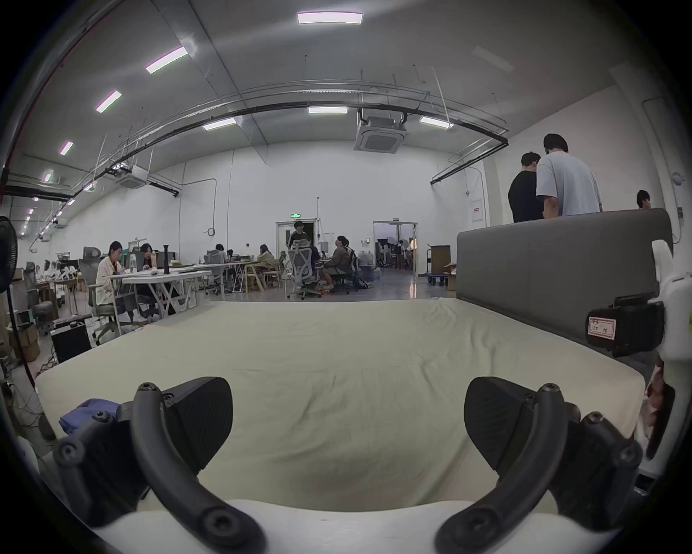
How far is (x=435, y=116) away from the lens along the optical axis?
3.082m

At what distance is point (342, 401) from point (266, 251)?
583.0cm

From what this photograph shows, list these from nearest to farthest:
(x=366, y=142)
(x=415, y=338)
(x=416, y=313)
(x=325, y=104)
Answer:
(x=415, y=338)
(x=416, y=313)
(x=325, y=104)
(x=366, y=142)

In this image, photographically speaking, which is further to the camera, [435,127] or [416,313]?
[435,127]

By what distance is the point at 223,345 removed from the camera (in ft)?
2.228

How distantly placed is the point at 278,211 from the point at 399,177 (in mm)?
4715

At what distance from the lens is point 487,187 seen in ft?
19.538

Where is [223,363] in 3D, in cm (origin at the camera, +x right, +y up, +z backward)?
(-39.3, -27.5, -54.8)

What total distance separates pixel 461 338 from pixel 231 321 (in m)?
1.110

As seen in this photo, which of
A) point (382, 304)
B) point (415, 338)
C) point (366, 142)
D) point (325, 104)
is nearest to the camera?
point (415, 338)

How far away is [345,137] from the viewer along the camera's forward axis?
6532mm

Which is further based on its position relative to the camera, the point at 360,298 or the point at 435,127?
the point at 435,127

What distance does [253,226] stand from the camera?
269.68 inches

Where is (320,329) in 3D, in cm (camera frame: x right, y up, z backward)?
(-11.8, -23.6, -90.4)

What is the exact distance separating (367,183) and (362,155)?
1.149m

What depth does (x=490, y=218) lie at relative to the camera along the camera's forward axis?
6.104 meters

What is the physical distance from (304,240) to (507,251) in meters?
3.478

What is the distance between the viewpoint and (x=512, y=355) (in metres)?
0.512

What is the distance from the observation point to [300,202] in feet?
22.768

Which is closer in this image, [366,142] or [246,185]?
[366,142]

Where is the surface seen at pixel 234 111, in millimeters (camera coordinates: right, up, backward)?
(-2213, 3277, -2765)

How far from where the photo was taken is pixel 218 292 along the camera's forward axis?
4433 millimetres

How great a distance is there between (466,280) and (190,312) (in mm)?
1927
